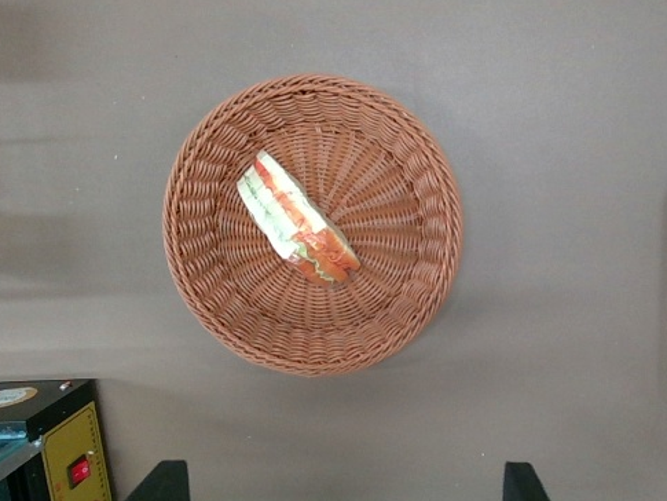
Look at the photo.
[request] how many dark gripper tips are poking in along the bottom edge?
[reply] Two
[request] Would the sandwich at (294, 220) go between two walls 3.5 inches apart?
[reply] Yes.
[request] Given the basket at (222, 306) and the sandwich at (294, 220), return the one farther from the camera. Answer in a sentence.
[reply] The basket sits farther back.
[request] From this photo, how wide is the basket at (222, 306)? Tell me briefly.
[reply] Around 11.5 inches across.
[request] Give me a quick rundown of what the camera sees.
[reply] A round brown wicker basket sits on a plain grey surface with a wedge-shaped sandwich inside it. A black and yellow device with a red switch is partly visible in the bottom left corner. Two dark gripper tips show at the bottom edge.
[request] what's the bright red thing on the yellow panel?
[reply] It looks like a rocker power switch.
